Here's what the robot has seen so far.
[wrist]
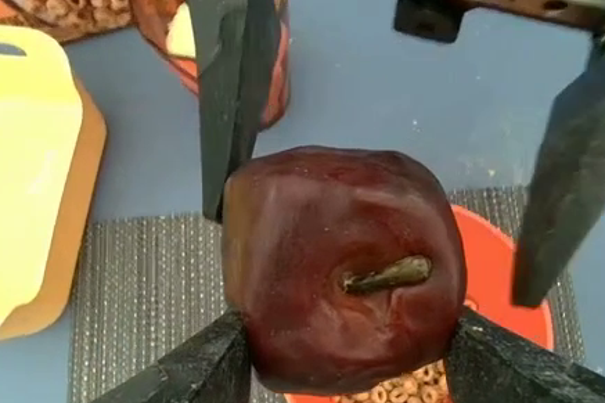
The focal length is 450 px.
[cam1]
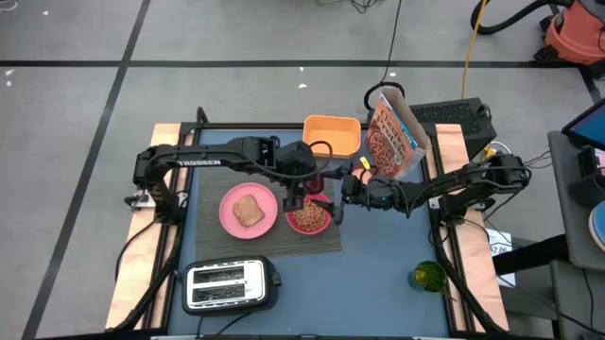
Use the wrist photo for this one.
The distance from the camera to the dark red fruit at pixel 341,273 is 8.9 centimeters.
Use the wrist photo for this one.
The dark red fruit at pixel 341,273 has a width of 5.0 centimeters.
